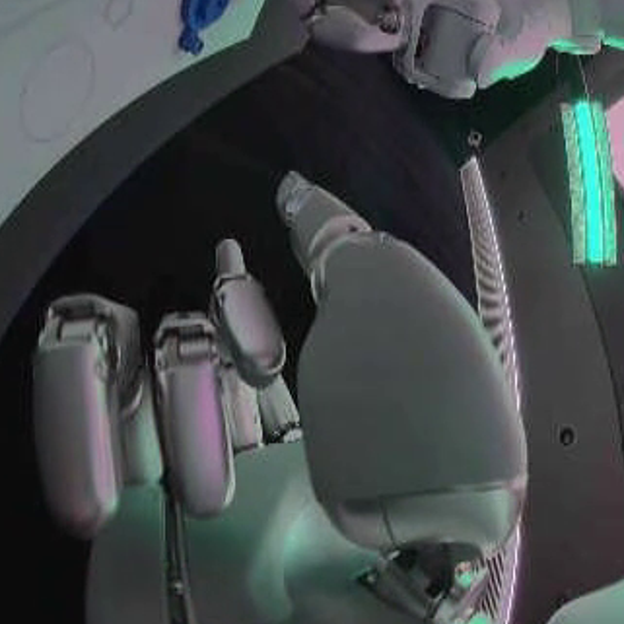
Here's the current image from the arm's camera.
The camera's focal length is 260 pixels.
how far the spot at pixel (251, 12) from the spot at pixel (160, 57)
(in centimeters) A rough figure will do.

16 centimeters

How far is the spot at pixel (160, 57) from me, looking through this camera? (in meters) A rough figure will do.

0.18 meters

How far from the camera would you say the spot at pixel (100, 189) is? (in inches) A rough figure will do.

9 inches

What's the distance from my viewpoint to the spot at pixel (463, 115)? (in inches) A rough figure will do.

87 inches

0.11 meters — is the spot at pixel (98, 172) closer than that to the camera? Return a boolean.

false

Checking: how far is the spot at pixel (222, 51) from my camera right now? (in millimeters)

280 millimeters

